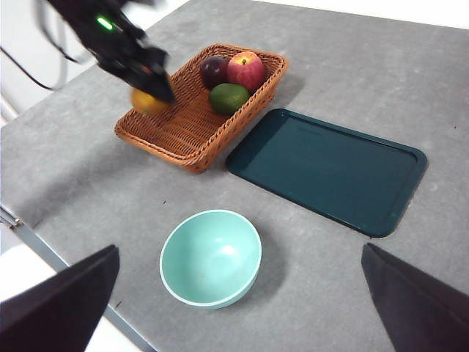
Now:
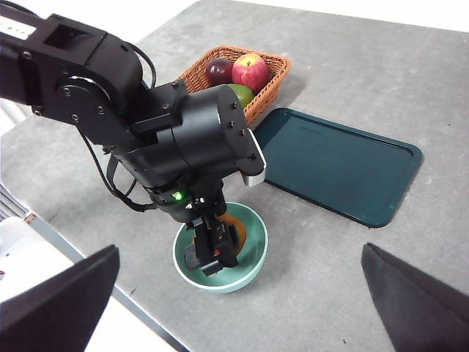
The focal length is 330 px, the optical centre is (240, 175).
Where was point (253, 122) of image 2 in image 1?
[248, 123]
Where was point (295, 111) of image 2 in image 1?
[293, 112]
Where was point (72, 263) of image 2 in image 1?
[55, 273]
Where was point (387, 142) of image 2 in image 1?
[389, 146]
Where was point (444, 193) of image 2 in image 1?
[450, 201]
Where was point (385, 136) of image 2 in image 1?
[388, 138]
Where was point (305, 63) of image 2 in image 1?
[303, 62]
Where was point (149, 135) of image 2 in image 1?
moved
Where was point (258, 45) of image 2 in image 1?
[255, 43]
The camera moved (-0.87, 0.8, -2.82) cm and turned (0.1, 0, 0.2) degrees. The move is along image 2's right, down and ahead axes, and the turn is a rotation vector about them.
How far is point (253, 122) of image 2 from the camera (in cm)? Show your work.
In image 1: (248, 123)
Lens distortion: small
With the camera's turn undone = (248, 123) rotated by (-0.1, 0, -0.2) degrees = (248, 124)
Disparity in x = 248 - 253 = -5 px, too small to triangulate
Depth ≈ 61.5 cm
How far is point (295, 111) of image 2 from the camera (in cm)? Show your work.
In image 1: (293, 112)
Lens distortion: small
With the camera's turn undone = (293, 112) rotated by (-0.1, 0, -0.2) degrees = (293, 112)
Disparity in x = 293 - 295 = -2 px, too small to triangulate
Depth ≈ 61.2 cm
